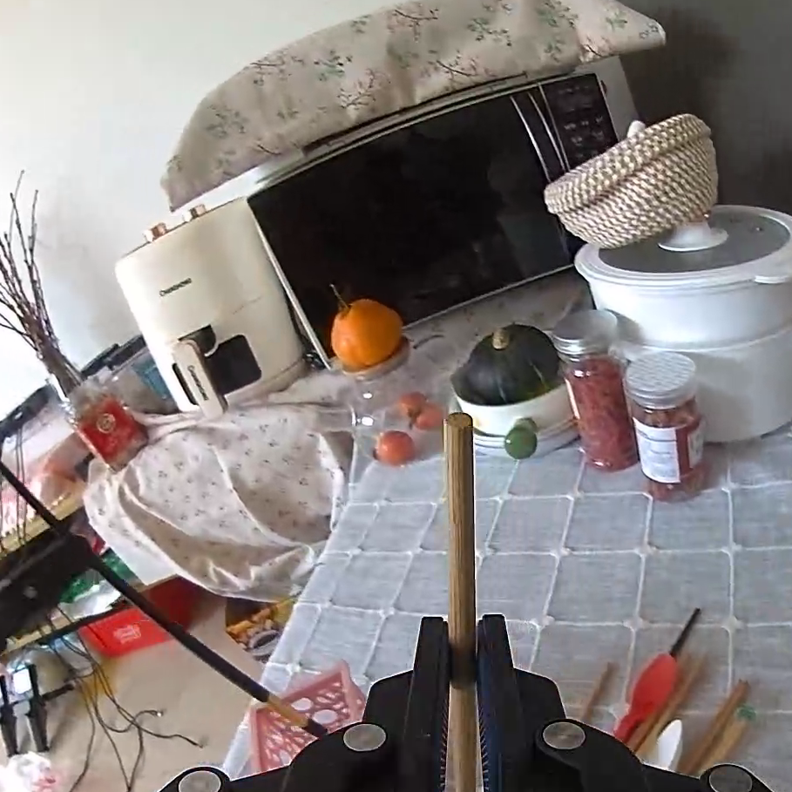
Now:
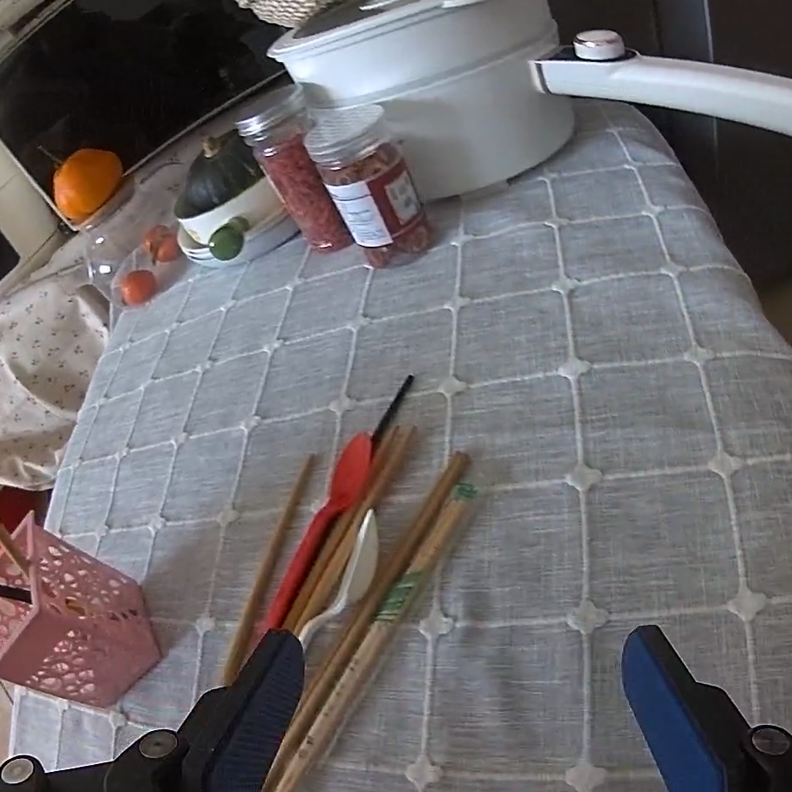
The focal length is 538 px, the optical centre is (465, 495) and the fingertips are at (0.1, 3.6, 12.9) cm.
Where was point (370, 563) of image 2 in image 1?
[673, 763]
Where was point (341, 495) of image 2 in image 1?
[647, 704]
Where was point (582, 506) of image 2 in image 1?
out of view
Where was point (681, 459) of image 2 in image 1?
out of view
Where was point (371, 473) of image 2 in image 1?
[672, 690]
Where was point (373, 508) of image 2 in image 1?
[676, 719]
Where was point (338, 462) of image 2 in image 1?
[639, 674]
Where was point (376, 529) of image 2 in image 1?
[680, 736]
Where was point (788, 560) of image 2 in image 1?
out of view
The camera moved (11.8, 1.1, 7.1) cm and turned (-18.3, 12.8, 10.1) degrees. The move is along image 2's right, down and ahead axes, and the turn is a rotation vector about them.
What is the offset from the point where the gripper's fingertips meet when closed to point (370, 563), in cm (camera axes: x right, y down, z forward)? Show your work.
Same point in image 1: (673, 763)
Lens distortion: too large to triangulate
Depth ≈ 26.1 cm
Right of the camera = (x - centre x) × depth / focal length = (370 - 465) × 26.1 / 538 = -4.6 cm
Down from the camera = (y - centre y) × depth / focal length = (563 - 495) × 26.1 / 538 = 3.3 cm
From the fingertips = (right, down, depth) - fingertips = (-4.6, 3.3, 26.1) - (0.1, 3.6, 12.9) = (-4.7, -0.3, 13.2) cm
Between the fingers? no
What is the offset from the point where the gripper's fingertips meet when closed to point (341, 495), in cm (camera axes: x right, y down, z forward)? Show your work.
Same point in image 1: (647, 704)
Lens distortion: too large to triangulate
Depth ≈ 28.3 cm
Right of the camera = (x - centre x) × depth / focal length = (341 - 465) × 28.3 / 538 = -6.5 cm
Down from the camera = (y - centre y) × depth / focal length = (495 - 495) × 28.3 / 538 = 0.0 cm
From the fingertips = (right, down, depth) - fingertips = (-6.5, 0.0, 28.3) - (0.1, 3.6, 12.9) = (-6.6, -3.6, 15.4) cm
Between the fingers? no
